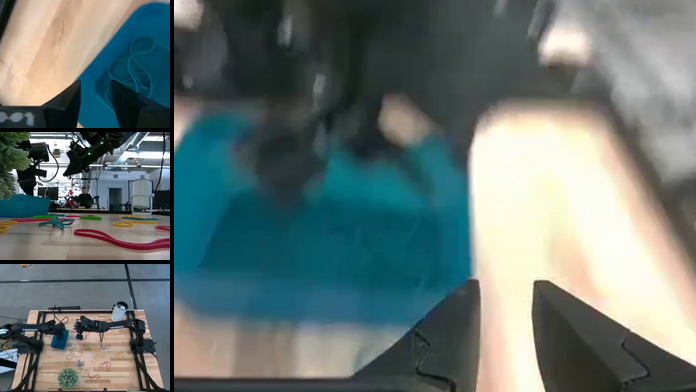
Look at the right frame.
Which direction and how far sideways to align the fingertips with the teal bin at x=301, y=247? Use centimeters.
Around 13.2 cm left.
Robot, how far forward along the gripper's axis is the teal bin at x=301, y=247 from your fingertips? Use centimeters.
The teal bin at x=301, y=247 is 17.8 cm ahead.
